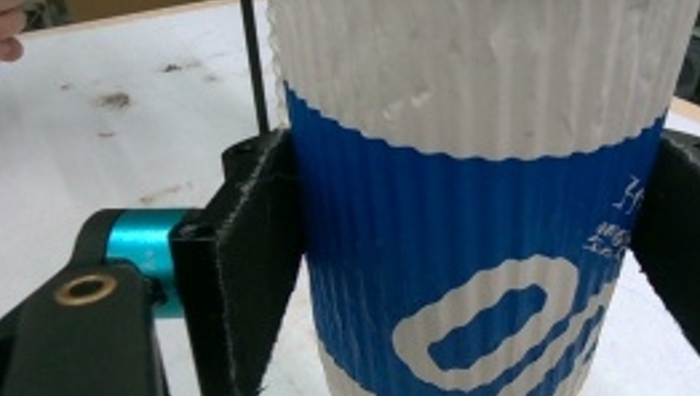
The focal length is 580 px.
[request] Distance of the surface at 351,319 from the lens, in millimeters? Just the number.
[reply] 91
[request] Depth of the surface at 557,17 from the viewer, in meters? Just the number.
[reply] 0.058
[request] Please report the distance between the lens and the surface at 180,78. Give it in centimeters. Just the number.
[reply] 49.3
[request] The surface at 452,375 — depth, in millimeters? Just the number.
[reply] 87
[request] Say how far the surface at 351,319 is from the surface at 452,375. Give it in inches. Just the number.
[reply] 0.7
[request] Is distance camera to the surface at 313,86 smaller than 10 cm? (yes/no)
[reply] yes
